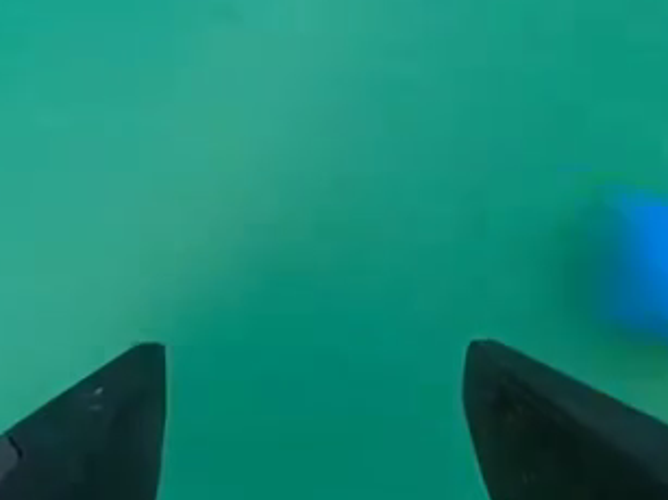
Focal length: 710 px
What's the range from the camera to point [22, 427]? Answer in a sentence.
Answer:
Seen from the camera, point [22, 427] lies at a depth of 7.1cm.
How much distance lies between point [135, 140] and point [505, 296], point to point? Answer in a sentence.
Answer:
A straight line from point [135, 140] to point [505, 296] would be 8.2cm long.
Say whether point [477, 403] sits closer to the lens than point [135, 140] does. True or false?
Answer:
True.
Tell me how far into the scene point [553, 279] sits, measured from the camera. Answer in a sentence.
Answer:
Point [553, 279] has a depth from the camera of 15.0cm.
